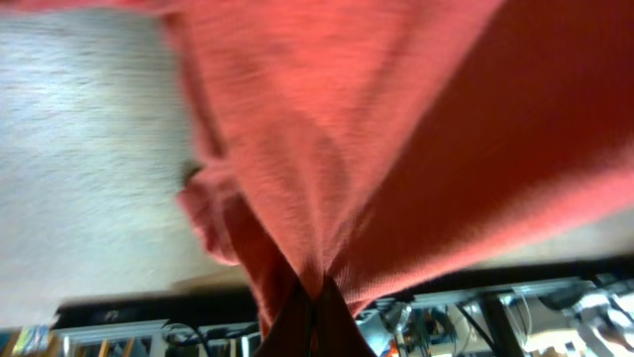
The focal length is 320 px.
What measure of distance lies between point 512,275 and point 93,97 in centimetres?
41.3

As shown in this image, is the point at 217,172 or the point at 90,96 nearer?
the point at 90,96

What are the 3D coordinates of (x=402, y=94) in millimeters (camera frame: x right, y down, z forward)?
(33, -33, 126)

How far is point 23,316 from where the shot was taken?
29.7 centimetres

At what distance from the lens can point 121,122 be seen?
4.80 inches

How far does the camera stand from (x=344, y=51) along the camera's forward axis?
4.23 inches

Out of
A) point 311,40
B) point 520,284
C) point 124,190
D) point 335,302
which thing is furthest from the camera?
point 520,284

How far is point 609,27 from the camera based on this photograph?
112 mm

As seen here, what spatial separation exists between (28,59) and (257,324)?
0.269m

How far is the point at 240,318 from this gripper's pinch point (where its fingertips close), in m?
0.240

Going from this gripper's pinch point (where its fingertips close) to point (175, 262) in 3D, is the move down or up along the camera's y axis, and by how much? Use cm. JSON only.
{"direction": "down", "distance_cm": 2.7}

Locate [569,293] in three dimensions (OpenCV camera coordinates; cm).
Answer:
(30.7, 13.9, 38.8)

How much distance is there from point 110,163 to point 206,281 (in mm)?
167

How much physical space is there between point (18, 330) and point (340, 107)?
0.413m

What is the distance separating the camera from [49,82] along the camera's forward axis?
105 millimetres

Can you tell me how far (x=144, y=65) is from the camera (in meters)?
0.104

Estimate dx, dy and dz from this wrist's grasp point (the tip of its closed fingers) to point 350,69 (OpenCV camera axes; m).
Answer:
(0.012, -0.072, 0.018)

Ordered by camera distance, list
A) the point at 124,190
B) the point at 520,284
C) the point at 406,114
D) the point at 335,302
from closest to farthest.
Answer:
1. the point at 335,302
2. the point at 406,114
3. the point at 124,190
4. the point at 520,284

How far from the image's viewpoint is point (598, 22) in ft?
0.363

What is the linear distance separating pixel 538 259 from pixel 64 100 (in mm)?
417

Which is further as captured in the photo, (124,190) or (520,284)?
(520,284)

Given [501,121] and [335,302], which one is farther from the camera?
[501,121]

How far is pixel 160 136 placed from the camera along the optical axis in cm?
13.0

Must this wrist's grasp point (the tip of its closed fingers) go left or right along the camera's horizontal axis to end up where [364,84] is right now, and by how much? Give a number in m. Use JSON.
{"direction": "right", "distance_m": 0.018}

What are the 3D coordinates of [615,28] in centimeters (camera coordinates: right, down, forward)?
(10.5, -5.3, 11.3)

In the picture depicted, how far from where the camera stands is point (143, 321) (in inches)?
11.55

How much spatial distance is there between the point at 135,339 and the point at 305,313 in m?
0.328
